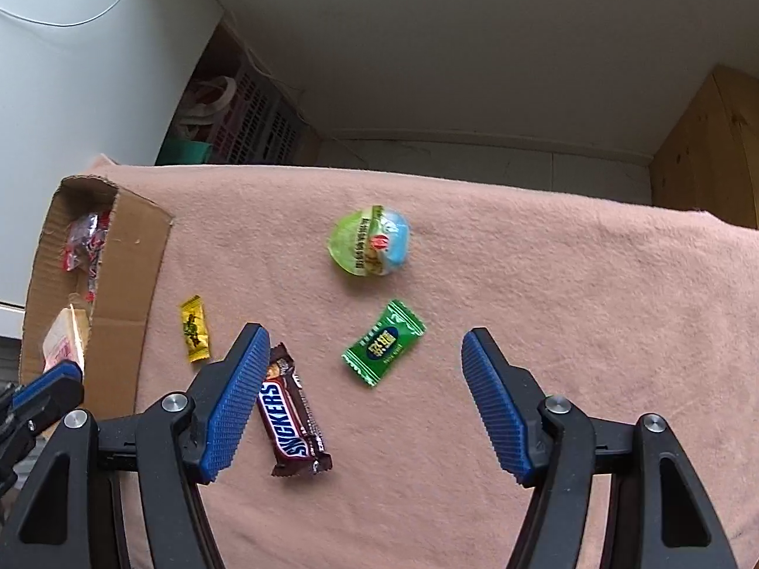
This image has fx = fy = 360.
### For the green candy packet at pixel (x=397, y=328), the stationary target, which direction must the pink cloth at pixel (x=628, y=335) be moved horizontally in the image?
Left.

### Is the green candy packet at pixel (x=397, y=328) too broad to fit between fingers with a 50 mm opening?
No.

